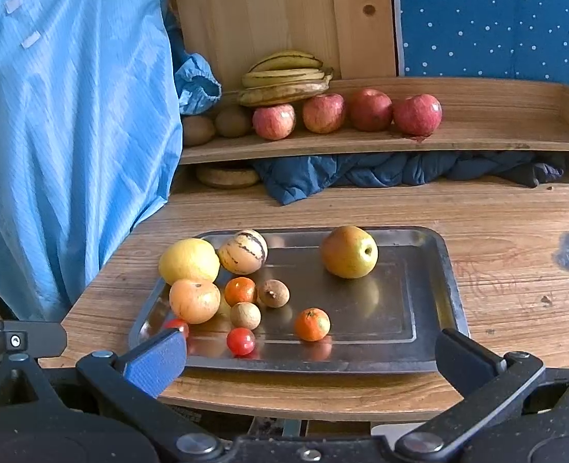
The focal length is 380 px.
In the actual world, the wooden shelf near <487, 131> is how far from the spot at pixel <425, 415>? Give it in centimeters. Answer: 43.9 cm
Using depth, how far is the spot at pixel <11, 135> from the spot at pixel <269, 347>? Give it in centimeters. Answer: 37.7 cm
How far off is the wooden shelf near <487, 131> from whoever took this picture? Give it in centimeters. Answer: 50.9 cm
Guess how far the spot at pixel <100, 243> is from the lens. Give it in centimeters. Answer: 48.0 cm
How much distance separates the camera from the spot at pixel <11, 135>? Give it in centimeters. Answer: 35.8 cm
